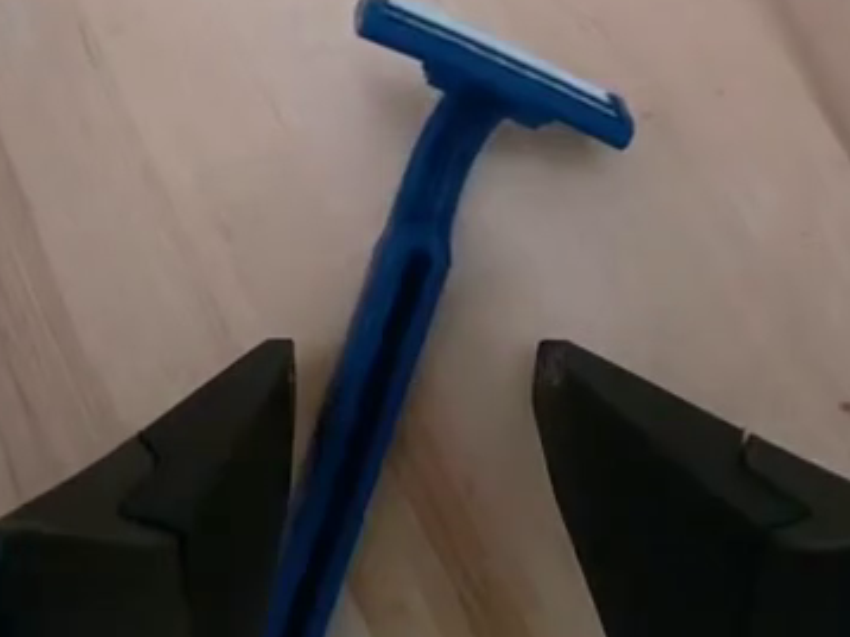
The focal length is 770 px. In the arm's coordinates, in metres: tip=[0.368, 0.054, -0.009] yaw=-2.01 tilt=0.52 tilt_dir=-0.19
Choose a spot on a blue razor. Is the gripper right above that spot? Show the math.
Blue razor: at (421, 265)
Spot straight below the gripper: (421, 381)
Error right in the image ≈ 0.001 m
Error up in the image ≈ 0.017 m
Image right, in the arm's axes = (cos(yaw), sin(yaw)) = (cos(-2.01), sin(-2.01)) = (-0.425, -0.905)
Image up, in the arm's axes = (-sin(yaw), cos(yaw)) = (0.905, -0.425)
Move = error right × image right + error up × image up = 0.001 × (-0.425, -0.905) + 0.017 × (0.905, -0.425) = (0.015, -0.008) m
Target = tip + move = (0.368, 0.054) + (0.015, -0.008) = (0.383, 0.046) m
Distance to move = √(0.015² + (-0.008)²) = 0.017 m
Lined up (within 0.02 m)? 0.017 < 0.02, so yes
